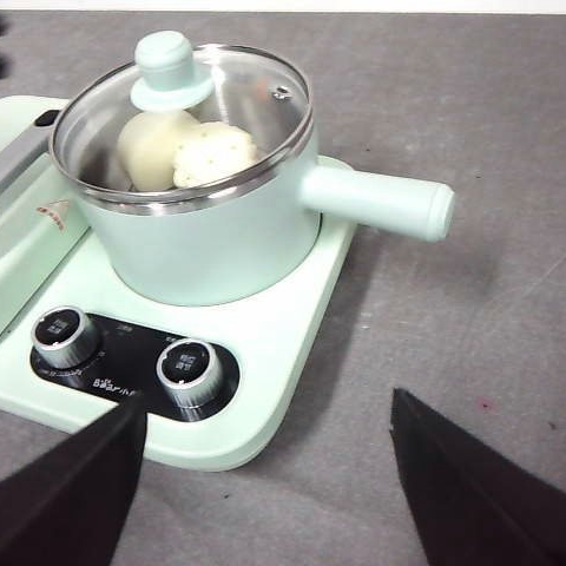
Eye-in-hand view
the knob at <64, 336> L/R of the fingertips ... left
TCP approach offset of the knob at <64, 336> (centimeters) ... 17.1
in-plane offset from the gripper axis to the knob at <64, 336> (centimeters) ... left: 11.7; down: 6.9
